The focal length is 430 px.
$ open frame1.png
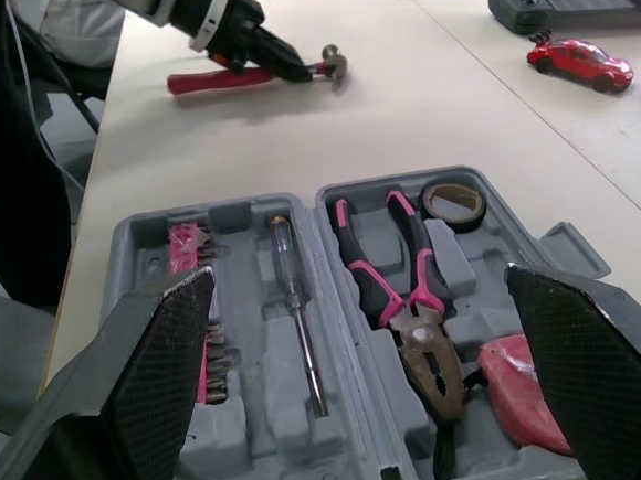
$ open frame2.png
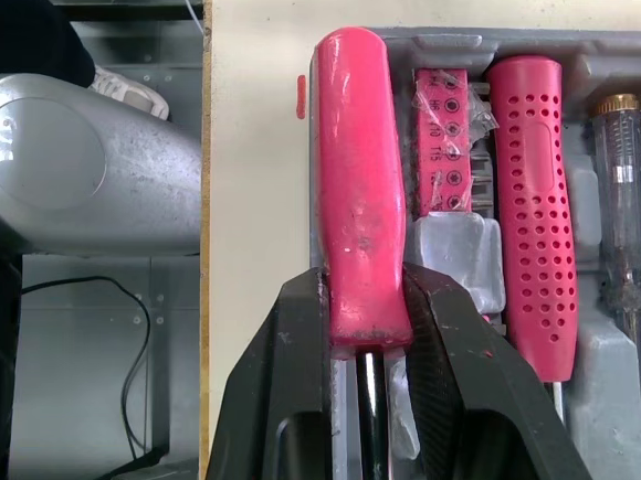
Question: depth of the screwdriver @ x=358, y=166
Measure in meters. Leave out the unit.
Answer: 0.096

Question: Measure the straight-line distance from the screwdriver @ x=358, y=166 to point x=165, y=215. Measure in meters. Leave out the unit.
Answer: 0.193

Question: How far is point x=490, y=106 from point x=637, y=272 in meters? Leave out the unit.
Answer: 0.071

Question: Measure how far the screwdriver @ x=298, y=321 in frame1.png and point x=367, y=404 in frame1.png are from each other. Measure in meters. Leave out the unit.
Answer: 0.058

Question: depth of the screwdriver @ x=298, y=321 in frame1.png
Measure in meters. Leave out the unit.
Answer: 0.230

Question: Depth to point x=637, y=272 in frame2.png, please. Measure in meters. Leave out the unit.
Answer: 0.137

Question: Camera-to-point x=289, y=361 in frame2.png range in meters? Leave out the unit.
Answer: 0.065

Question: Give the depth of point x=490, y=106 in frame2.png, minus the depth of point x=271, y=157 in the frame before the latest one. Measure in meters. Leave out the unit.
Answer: -0.218

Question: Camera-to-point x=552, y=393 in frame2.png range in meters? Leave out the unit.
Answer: 0.129

